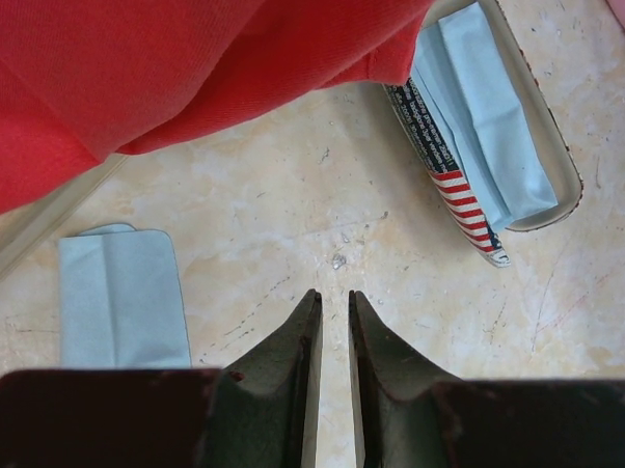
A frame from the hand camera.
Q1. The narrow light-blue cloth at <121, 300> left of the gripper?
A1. Yep.

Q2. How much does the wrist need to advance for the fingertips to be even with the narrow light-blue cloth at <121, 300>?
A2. Roughly 3.1 cm.

